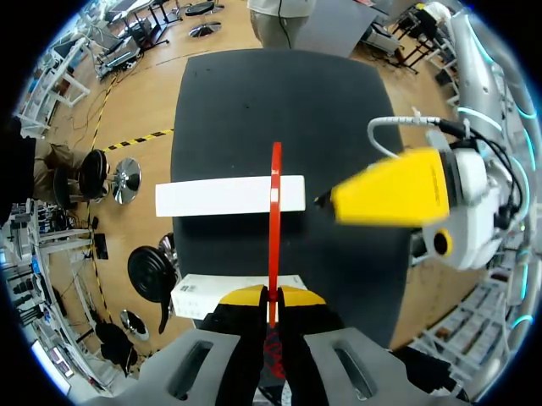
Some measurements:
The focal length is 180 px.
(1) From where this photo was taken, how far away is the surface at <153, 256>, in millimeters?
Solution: ~717 mm
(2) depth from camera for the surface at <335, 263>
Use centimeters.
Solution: ~43.0 cm
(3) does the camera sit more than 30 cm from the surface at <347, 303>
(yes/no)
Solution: yes
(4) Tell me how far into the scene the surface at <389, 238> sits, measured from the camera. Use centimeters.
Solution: ~44.7 cm
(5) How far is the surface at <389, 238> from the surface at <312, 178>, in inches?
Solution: ~11.6 in
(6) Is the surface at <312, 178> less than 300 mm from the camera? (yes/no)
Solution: no
